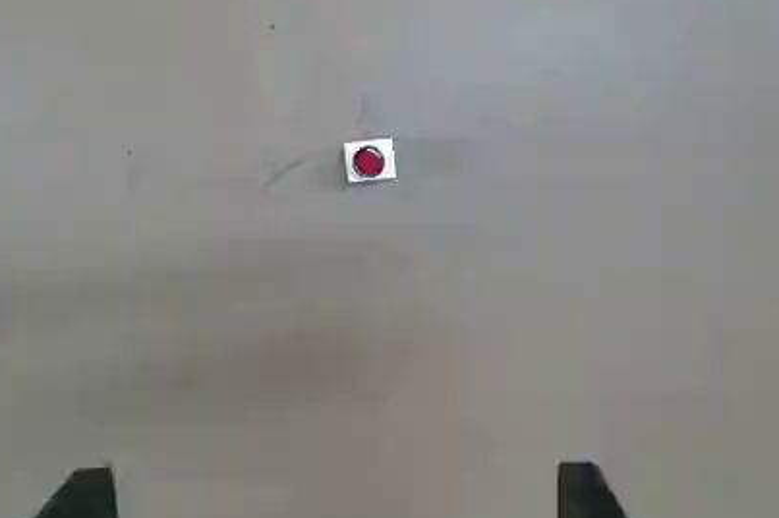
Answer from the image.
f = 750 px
How much does the wrist need to advance for the fingertips to be even with the red button switch, in millimeters? Reply in plain English. Answer: Around 403 millimetres forward.
How much higher or lower than the tool line is the red button switch, as seen by the wrist camera, in millimeters? Reply in plain English. Answer: Approximately 43 millimetres up.
